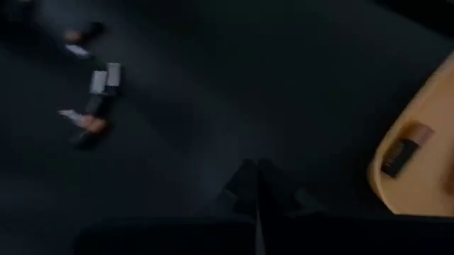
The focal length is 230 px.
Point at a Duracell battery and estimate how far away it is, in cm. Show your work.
Location: (416, 134)
Edges: (384, 172), (424, 125)
Apparent span = sqrt((424 - 384)^2 + (172 - 125)^2) = 62 px
Real span: about 4.7 cm
Depth = focal length * real span / apparent span = 230 * 4.7 / 62 = 17.4 cm
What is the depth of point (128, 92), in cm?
28.7
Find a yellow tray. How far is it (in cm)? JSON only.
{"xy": [413, 194], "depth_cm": 17.6}
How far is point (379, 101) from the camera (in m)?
0.204
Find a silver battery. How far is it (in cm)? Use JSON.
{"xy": [114, 66], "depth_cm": 29.6}
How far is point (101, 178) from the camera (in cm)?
27.4
